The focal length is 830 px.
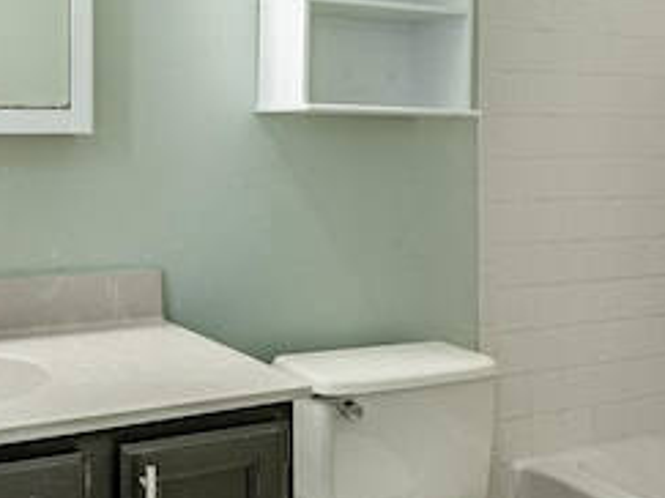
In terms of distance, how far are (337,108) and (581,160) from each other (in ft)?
3.10

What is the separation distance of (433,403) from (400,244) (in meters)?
0.44

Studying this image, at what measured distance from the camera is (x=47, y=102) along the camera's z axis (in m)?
1.57

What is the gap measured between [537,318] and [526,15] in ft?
2.69

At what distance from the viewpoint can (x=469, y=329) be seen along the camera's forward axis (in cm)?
229

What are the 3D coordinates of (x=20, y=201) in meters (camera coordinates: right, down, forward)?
(-0.64, -0.09, 1.60)

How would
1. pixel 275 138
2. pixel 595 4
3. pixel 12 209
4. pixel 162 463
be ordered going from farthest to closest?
1. pixel 595 4
2. pixel 275 138
3. pixel 12 209
4. pixel 162 463

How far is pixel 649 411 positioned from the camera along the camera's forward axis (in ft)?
8.87

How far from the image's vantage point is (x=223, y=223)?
1876 millimetres

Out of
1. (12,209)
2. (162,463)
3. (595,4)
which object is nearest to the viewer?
(162,463)

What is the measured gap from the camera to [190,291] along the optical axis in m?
1.84

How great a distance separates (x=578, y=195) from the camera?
2.49 m

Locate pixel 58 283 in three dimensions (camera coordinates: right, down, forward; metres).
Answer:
(-0.56, 0.07, 1.64)

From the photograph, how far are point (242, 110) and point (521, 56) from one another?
0.86 m

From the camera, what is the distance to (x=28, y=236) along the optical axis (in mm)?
1617

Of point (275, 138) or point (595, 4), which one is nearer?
point (275, 138)

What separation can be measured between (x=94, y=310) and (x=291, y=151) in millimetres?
602

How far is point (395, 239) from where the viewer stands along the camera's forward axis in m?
2.15

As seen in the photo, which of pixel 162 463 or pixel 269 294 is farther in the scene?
pixel 269 294

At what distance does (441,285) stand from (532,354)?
1.17 feet

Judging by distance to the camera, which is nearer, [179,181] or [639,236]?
[179,181]

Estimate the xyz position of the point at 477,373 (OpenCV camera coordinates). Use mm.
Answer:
(292, 258, 1920)

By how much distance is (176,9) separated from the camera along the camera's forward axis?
176 cm
